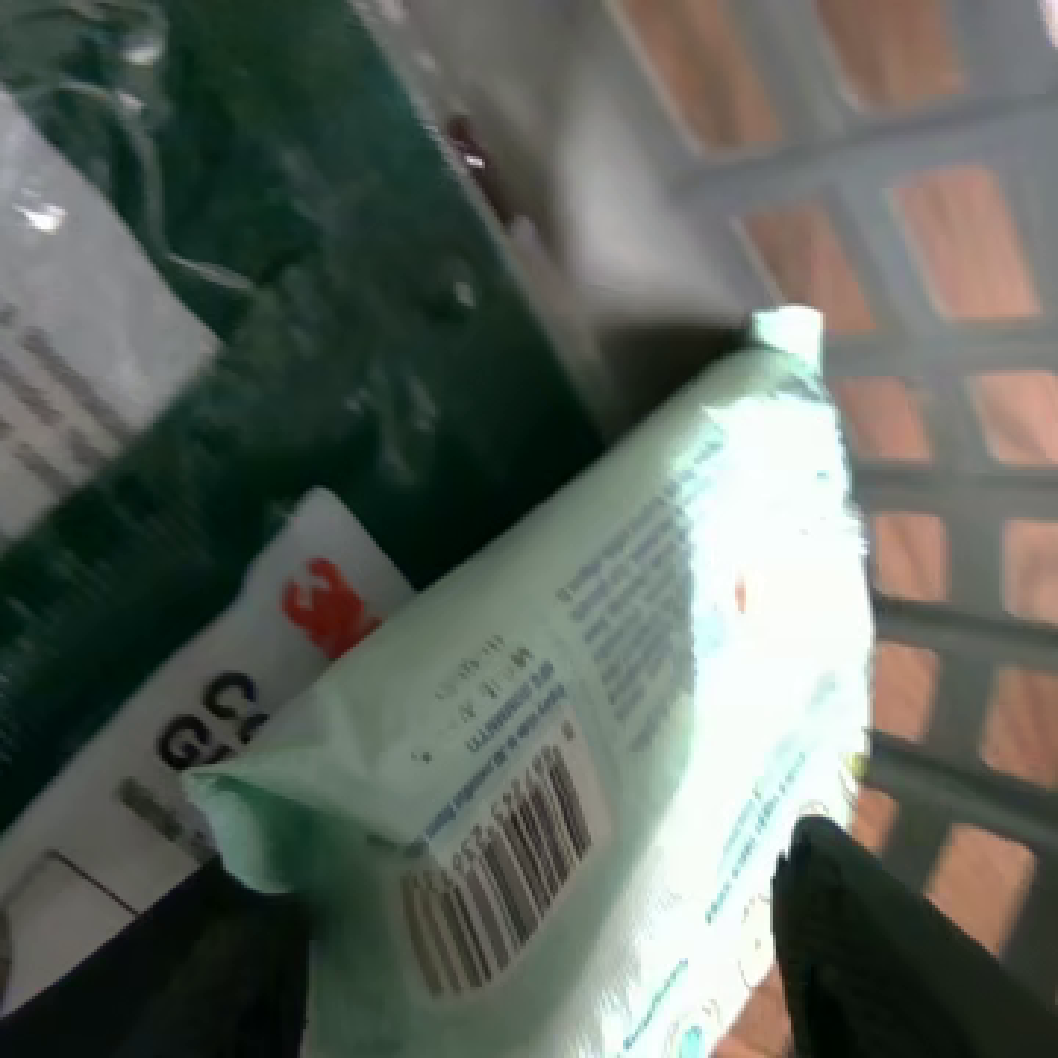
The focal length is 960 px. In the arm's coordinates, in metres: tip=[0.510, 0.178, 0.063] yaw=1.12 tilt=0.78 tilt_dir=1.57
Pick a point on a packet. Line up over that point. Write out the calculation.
Packet: at (524, 792)
Where the gripper would land: (526, 868)
Error right in the image ≈ -0.002 m
Error up in the image ≈ 0.009 m
Image right, in the arm's axes = (cos(yaw), sin(yaw)) = (cos(1.12), sin(1.12)) = (0.436, 0.900)
Image up, in the arm's axes = (-sin(yaw), cos(yaw)) = (-0.900, 0.436)
Move = error right × image right + error up × image up = -0.002 × (0.436, 0.900) + 0.009 × (-0.900, 0.436) = (-0.009, 0.002) m
Target = tip + move = (0.510, 0.178) + (-0.009, 0.002) = (0.501, 0.180) m
Distance to move = √((-0.009)² + 0.002²) = 0.009 m
Lined up to begin with (within 0.02 m)? 0.009 < 0.02, so yes
